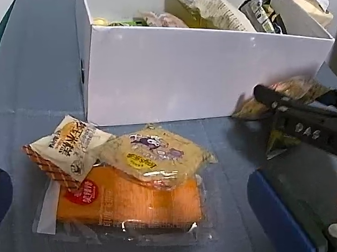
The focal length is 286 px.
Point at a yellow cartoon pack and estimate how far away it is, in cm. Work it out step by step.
Location: (153, 152)
Endpoints: (112, 138), (195, 173)
Span in the image = √((195 − 112)² + (173 − 138)²) = 90 px
Actual span ≈ 8.0 cm
Depth = focal length × actual span / span in the image = 286 × 8.0 / 90 = 25.4 cm
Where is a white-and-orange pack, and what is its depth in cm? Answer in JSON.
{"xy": [67, 144], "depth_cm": 24.0}
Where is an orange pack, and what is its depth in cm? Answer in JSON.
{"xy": [133, 204], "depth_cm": 22.1}
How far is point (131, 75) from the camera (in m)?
0.25
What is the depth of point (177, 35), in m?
0.23
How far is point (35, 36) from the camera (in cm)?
39.9
